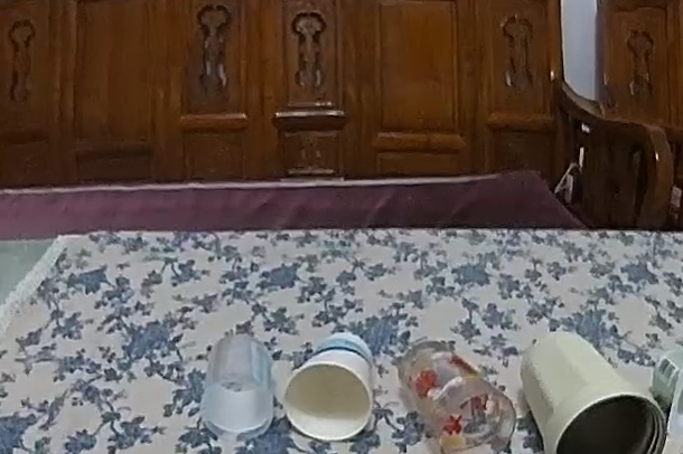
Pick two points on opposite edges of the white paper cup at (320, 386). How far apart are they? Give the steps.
True span ≈ 7.0 cm
Opposite edges: (286, 386), (374, 386)
Span in pixels = 374 - 286 = 88 px
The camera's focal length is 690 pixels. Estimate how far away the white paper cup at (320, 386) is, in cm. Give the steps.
Depth = focal length * true span / span in pixels = 690 * 7.0 / 88 = 54.9 cm
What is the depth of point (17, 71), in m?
1.510
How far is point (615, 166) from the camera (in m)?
1.188
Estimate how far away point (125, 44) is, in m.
1.499
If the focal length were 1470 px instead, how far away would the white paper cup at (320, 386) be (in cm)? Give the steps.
Depth = focal length * true span / span in pixels = 1470 * 7.0 / 88 = 116.9 cm
